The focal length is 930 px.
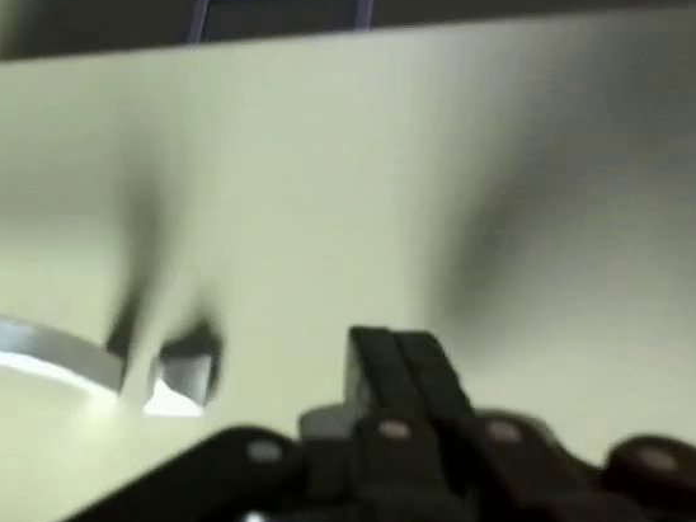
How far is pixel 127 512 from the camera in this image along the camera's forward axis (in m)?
0.103

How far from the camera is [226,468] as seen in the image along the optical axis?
0.113 meters

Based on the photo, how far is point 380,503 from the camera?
0.336 feet

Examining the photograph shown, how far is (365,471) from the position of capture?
0.380 ft

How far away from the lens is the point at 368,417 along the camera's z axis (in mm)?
133

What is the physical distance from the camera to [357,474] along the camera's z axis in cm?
11.6

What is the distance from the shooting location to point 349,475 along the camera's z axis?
12.0cm

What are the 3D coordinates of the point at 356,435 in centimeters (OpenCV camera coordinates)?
(0.1, 2.4, 12.8)

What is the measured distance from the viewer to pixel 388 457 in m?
0.120

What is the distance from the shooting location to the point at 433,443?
126 millimetres

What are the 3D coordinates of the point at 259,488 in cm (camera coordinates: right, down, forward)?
(-1.1, 2.8, 11.1)
